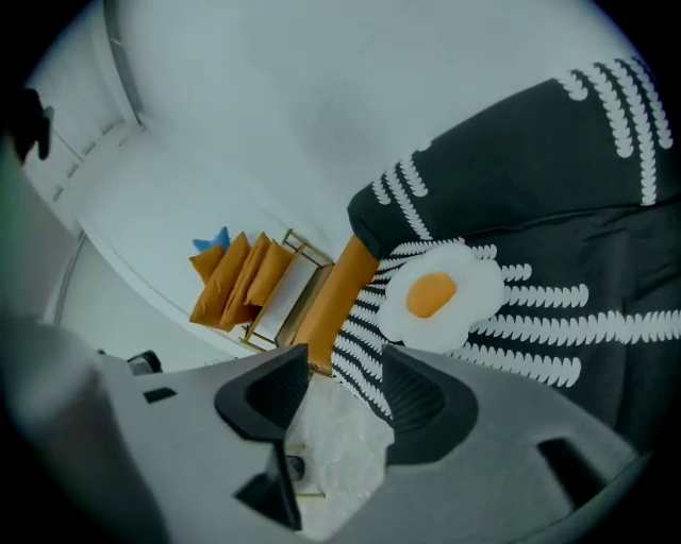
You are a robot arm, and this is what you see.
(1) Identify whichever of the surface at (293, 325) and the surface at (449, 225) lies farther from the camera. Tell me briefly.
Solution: Looks like the surface at (293, 325).
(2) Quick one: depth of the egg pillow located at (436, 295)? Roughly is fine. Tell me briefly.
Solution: Roughly 33 centimeters.
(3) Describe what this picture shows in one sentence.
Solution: A wide, tilted view from a gripper shows a dark sofa with white leafy markings and a fried-egg cushion on it, with a pile of orange cushions further back against a pale wall.
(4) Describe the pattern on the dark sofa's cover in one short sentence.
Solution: It has rows of white, leaf-like shapes running in stripes.
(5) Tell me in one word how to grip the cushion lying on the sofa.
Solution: Gently
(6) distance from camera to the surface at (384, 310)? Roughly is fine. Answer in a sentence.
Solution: The depth is 44 centimeters.
